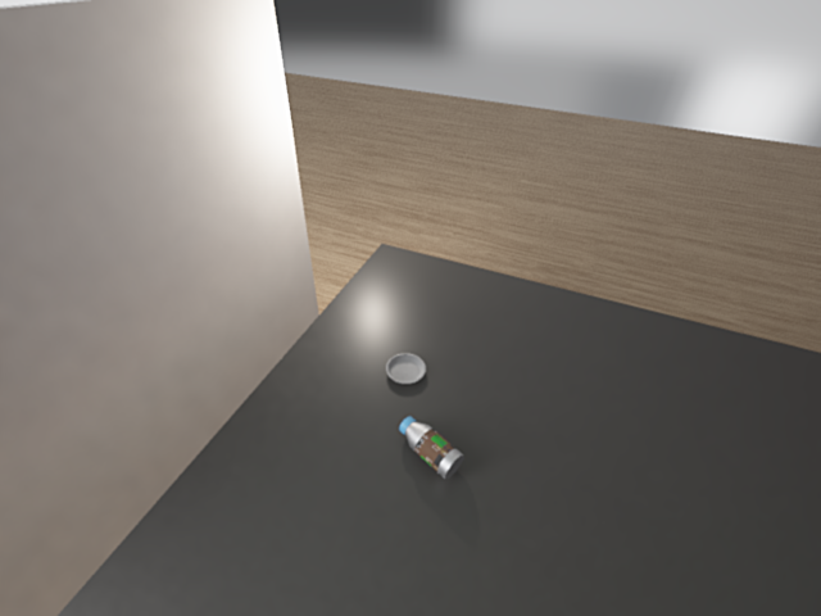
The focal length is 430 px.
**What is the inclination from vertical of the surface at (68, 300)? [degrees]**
around 0°

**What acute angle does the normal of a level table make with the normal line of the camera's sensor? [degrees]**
around 49°

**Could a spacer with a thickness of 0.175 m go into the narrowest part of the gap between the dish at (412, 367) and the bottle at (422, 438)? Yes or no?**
no

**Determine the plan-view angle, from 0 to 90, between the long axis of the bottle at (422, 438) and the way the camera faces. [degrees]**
around 46°

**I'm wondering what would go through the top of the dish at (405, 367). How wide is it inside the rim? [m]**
around 0.072 m

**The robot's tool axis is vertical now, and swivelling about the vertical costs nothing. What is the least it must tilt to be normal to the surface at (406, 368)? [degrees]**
around 0°

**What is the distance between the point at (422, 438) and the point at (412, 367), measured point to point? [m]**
around 0.192 m

